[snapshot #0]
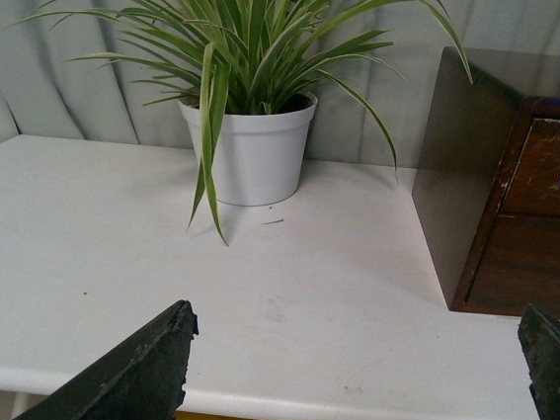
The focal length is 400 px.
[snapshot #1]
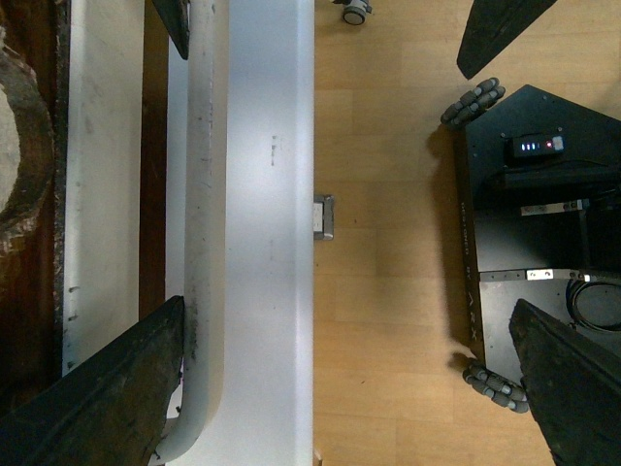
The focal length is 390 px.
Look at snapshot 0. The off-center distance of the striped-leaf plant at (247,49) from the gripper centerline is 8.6 cm left.
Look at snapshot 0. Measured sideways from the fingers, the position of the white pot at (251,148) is 8.7 cm left.
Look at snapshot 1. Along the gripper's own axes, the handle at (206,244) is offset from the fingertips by 3.4 cm left, 2.1 cm up and 0.3 cm forward.
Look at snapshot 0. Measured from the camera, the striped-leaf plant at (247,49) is 44.5 cm away.
